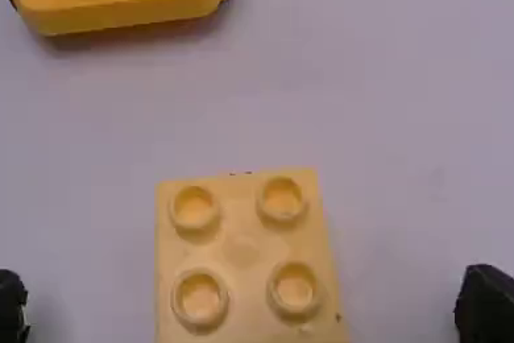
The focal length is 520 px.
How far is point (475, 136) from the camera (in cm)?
13.2
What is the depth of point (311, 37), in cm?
15.0
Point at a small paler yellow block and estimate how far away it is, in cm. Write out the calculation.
Position in the image: (252, 326)
Endpoints: (156, 302), (337, 292)
Apparent span = √((337 - 156)² + (302 - 292)²) = 181 px
Actual span ≈ 3.1 cm
Distance from the camera = focal length × actual span / apparent span = 520 × 3.1 / 181 = 8.9 cm
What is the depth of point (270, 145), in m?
0.131
